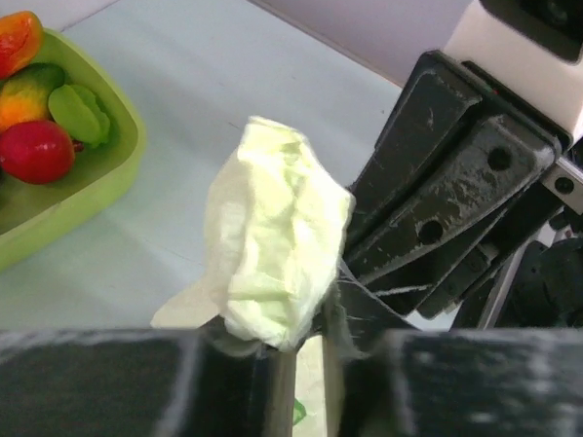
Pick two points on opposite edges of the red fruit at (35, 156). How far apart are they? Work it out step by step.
True span ~ 6.9 cm
Endpoints: (35, 121), (35, 183)
Apparent span = 183 - 121 = 62 px
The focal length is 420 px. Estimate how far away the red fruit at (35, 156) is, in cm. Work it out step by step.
Distance = focal length * true span / apparent span = 420 * 6.9 / 62 = 46.7 cm
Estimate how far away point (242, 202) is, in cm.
9.1
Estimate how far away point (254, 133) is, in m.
0.097
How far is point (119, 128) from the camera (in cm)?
52.2
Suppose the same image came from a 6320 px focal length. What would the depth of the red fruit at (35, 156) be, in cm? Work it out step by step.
Distance = focal length * true span / apparent span = 6320 * 6.9 / 62 = 703.4 cm
